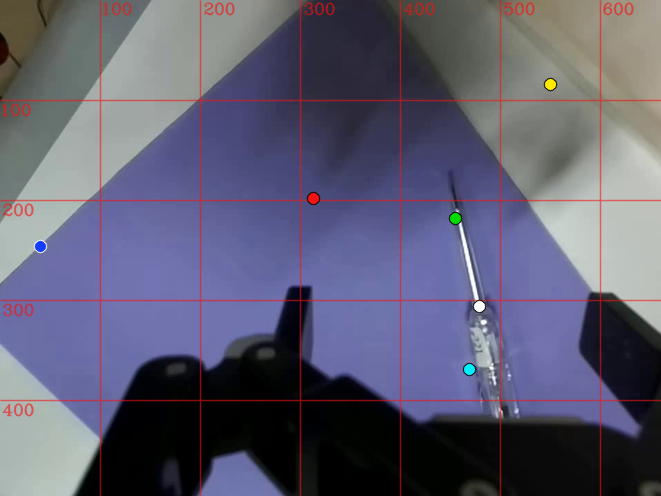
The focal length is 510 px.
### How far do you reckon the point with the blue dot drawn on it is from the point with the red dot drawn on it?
14.0 cm

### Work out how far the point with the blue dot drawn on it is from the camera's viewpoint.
25.9 cm

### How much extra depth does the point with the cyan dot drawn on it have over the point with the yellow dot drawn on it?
4.3 cm

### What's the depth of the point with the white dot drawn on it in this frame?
23.8 cm

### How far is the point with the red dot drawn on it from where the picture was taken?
23.4 cm

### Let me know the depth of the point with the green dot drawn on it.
22.9 cm

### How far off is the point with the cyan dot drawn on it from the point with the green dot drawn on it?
7.8 cm

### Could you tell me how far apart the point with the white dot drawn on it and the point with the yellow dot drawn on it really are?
10.3 cm

